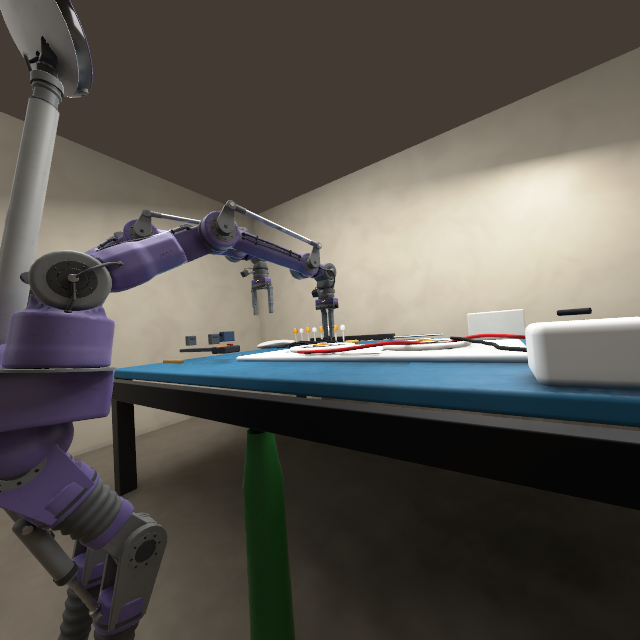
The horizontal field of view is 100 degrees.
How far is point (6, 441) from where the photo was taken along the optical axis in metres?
0.46

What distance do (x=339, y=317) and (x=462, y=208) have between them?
166.8 centimetres

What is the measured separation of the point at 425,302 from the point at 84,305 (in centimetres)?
265.2

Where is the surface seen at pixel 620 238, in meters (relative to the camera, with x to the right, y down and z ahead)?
(2.177, -0.590, 1.924)

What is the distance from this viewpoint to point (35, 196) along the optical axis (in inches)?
23.70

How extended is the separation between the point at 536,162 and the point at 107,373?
3095 mm

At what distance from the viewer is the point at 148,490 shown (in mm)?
1592

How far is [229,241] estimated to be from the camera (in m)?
0.72

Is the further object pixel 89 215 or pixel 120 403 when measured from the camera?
pixel 89 215

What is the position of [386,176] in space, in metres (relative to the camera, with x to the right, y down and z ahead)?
(0.724, -1.562, 2.890)

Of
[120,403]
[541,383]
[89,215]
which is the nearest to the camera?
[541,383]

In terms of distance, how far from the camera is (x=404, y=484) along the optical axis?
4.805 feet

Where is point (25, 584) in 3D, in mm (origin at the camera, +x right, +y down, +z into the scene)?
(-1119, 1005, 1009)

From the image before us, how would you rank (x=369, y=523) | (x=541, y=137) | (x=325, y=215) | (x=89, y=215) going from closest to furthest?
(x=369, y=523), (x=541, y=137), (x=89, y=215), (x=325, y=215)

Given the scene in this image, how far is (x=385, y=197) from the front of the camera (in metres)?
2.90

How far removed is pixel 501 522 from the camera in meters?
1.14

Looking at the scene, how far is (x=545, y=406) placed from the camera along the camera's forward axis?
47.2 cm

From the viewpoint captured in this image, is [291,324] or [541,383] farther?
[291,324]

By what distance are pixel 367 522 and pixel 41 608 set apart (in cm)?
120.7

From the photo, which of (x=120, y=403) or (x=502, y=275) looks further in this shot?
(x=502, y=275)

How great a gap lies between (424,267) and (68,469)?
2.78 m

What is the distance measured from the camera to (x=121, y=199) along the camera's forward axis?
261.4 cm

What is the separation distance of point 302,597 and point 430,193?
3031 millimetres
